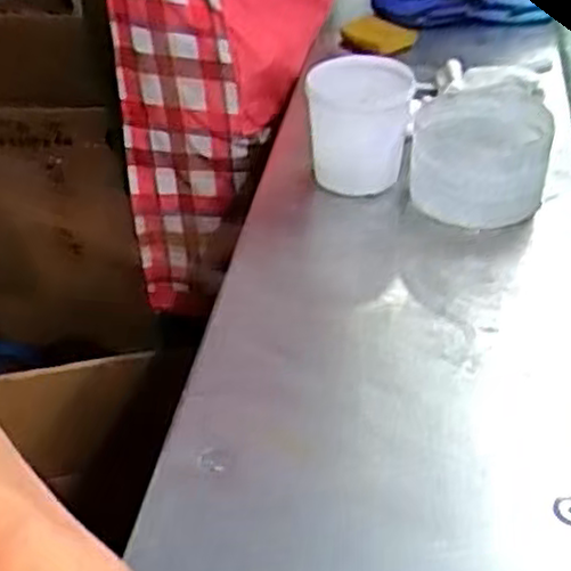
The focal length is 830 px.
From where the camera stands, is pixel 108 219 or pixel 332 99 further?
pixel 108 219

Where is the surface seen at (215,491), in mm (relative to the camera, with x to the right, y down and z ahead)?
(-35, 104, 416)

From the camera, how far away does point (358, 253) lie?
0.572m

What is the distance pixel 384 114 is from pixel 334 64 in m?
0.069

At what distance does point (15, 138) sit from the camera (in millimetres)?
1190

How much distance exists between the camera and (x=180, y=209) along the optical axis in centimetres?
82.3

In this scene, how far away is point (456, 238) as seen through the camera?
0.581m

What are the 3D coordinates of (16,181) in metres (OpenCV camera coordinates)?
(-0.414, -0.160, 1.263)

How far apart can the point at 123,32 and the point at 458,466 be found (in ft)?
1.575

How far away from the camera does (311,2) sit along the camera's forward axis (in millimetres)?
782

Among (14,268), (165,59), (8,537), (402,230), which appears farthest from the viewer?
(14,268)

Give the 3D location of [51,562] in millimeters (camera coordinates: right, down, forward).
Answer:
(-57, 68, 199)

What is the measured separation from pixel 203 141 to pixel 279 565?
47.3 centimetres

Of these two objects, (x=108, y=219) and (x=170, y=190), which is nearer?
(x=170, y=190)

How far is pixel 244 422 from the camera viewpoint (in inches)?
17.76

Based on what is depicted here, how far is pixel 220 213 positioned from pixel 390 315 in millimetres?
350

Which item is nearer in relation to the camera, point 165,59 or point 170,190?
point 165,59

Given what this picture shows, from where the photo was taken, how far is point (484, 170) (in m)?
0.570

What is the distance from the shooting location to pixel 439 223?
594 millimetres

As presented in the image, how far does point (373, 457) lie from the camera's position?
1.408ft

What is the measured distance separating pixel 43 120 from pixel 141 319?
39.8cm

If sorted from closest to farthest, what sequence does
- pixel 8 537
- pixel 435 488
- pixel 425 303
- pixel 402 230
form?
pixel 8 537, pixel 435 488, pixel 425 303, pixel 402 230

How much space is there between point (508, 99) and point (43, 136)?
74.6 centimetres
